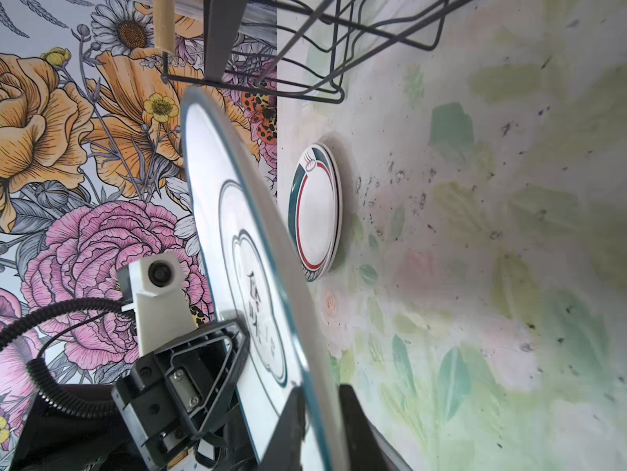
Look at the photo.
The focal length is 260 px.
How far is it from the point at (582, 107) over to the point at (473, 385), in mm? around 157 millimetres
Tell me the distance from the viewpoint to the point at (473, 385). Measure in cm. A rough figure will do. around 17 centimetres
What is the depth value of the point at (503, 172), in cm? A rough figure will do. around 16 centimetres
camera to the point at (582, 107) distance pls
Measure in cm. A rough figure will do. around 12 centimetres
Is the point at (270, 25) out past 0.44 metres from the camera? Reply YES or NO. YES
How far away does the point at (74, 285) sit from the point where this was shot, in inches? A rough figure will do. around 22 inches
